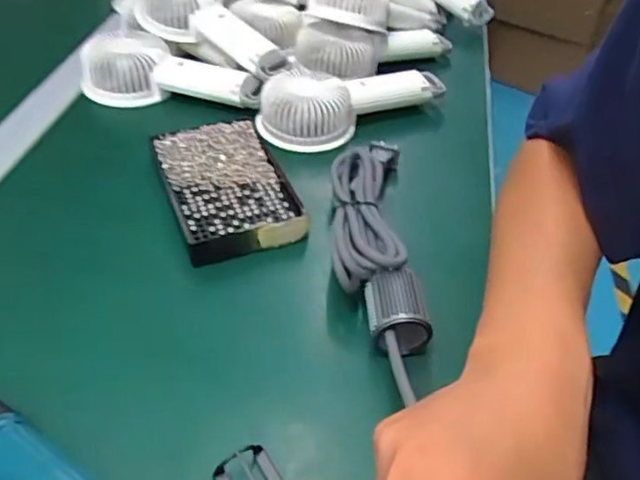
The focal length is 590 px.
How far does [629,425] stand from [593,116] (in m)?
0.202

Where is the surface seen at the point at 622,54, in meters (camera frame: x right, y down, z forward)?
(0.152, -0.094, 0.289)

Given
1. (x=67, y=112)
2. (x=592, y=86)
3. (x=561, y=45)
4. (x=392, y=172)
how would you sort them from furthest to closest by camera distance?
(x=561, y=45)
(x=67, y=112)
(x=392, y=172)
(x=592, y=86)

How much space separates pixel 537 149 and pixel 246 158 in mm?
231

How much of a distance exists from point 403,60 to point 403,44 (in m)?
0.016

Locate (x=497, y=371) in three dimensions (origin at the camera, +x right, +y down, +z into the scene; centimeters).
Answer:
(8.1, 6.0, 26.7)

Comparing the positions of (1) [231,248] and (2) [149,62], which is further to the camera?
(2) [149,62]

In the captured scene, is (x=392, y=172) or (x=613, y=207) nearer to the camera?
(x=613, y=207)

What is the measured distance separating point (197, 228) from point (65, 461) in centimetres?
18.6

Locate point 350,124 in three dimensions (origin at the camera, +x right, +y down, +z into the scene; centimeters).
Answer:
(2.8, -10.6, 54.4)

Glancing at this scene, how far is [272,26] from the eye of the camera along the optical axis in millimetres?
618

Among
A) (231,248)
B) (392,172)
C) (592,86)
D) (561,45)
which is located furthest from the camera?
(561,45)

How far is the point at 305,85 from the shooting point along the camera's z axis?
0.532m

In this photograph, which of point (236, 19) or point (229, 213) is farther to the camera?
point (236, 19)

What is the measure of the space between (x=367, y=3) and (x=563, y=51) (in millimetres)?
1334

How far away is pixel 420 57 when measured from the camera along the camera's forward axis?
0.650 metres

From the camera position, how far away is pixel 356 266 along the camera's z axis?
382mm

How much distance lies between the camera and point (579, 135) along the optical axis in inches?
12.83

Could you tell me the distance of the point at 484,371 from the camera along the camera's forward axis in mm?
270

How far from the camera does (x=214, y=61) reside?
58.5cm

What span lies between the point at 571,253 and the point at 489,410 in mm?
127

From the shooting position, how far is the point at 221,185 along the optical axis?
1.543 feet

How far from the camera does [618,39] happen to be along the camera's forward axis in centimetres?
29.5
